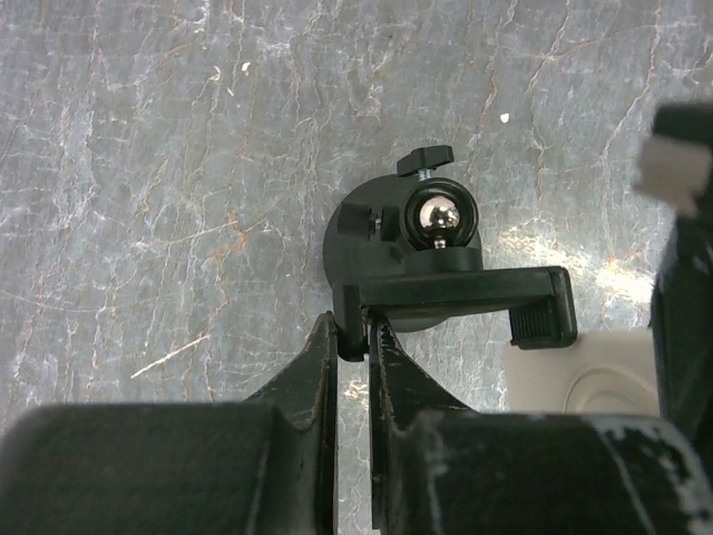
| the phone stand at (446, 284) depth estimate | 14.0 cm |
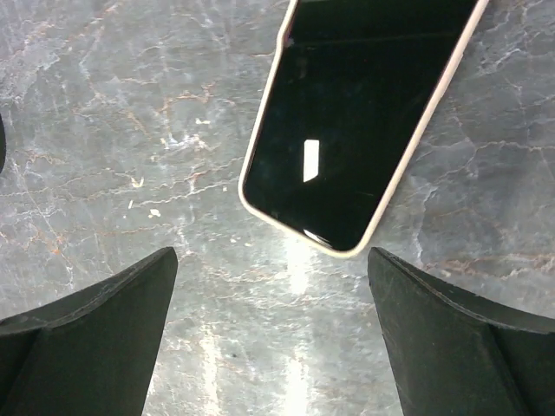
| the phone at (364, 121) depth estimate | 15.1 cm |
